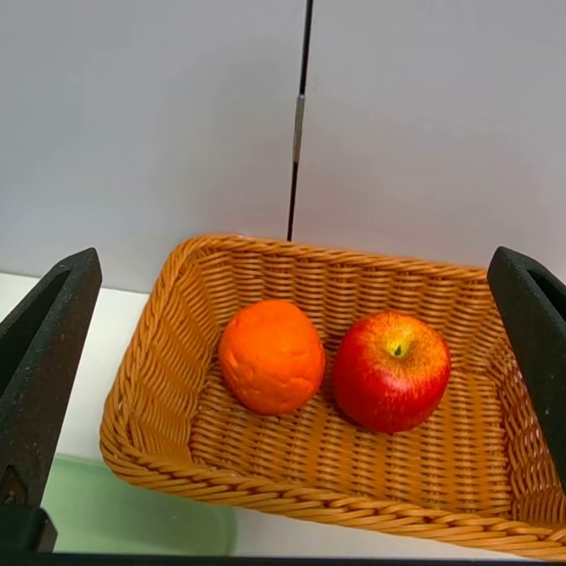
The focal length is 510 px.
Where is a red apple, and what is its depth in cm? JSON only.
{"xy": [391, 371], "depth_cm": 32.0}
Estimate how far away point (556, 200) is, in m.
0.326
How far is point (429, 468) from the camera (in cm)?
34.7
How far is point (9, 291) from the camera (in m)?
0.475
